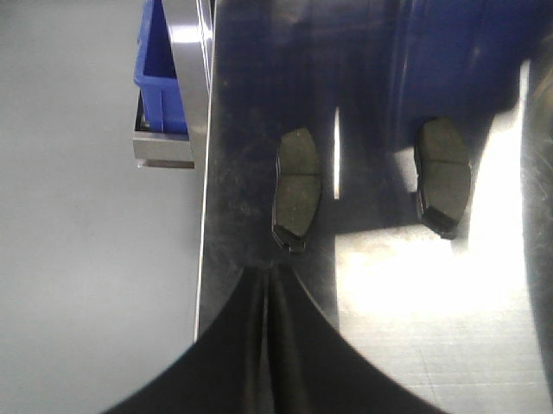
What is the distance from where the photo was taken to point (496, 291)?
29.2cm

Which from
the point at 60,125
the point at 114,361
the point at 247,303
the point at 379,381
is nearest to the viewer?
the point at 379,381

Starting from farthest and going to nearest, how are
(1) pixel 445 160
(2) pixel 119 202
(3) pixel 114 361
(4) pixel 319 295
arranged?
1. (2) pixel 119 202
2. (3) pixel 114 361
3. (1) pixel 445 160
4. (4) pixel 319 295

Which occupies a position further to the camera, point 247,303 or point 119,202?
point 119,202

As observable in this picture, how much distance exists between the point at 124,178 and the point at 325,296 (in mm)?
1123

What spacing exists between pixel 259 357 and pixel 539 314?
27.6cm

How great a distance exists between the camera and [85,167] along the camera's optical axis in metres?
1.321

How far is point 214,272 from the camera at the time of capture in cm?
29.5

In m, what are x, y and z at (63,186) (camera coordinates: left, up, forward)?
(0.605, 0.005, 1.284)

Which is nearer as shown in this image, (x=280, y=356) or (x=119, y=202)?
(x=280, y=356)

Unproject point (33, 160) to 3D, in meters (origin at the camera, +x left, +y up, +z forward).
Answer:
(0.721, 0.086, 1.334)

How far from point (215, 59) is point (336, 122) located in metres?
0.134

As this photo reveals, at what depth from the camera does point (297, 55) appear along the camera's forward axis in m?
0.411

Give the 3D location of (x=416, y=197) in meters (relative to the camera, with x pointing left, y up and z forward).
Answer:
(-0.116, -0.007, 0.329)

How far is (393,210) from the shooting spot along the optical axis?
32.3 centimetres

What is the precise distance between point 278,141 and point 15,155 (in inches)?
49.85

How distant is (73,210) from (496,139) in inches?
45.70

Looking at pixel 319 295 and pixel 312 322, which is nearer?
pixel 312 322

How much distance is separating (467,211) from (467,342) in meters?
0.099

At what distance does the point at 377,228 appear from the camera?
12.35 inches

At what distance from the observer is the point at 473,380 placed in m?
0.261

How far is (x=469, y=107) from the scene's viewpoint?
38.1cm

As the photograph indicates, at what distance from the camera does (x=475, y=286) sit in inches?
11.54
